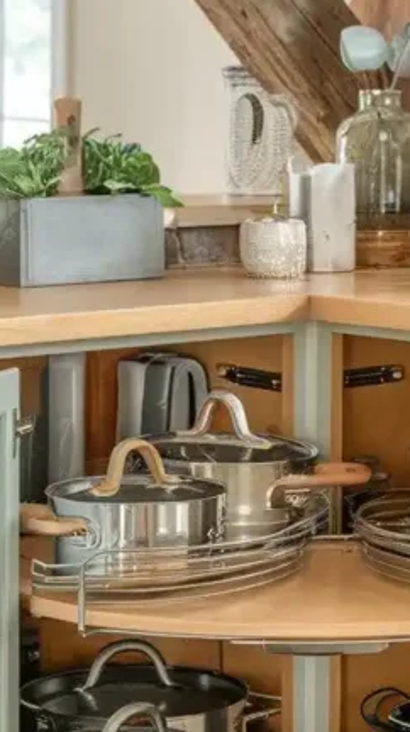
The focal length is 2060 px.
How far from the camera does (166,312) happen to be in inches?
115

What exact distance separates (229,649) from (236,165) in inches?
40.4

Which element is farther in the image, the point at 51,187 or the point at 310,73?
the point at 310,73

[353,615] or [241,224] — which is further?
[241,224]

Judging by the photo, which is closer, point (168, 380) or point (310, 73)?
point (168, 380)

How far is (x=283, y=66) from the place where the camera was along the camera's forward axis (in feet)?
12.7

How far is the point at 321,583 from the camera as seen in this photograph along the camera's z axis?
9.71 ft

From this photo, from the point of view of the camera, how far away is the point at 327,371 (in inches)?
126

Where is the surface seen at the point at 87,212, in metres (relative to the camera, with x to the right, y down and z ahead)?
(-0.19, -0.24, 3.24)

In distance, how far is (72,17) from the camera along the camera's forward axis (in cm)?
541

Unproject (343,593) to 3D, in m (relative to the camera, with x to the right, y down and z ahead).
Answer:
(0.19, 0.32, 2.90)

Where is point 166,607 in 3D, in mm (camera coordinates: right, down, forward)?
(-51, 324, 2784)

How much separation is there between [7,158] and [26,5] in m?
2.56

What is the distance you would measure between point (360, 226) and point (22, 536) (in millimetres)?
982

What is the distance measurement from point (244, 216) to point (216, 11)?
45 cm

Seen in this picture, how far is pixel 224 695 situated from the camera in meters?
3.18

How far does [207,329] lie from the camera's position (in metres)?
3.00

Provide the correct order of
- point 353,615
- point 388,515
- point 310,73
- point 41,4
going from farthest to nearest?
point 41,4
point 310,73
point 388,515
point 353,615

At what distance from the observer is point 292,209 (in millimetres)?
3474

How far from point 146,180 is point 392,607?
3.05 ft

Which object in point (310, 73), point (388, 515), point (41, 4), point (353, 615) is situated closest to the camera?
point (353, 615)

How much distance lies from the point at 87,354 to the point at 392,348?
505mm

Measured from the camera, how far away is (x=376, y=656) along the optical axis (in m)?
3.43
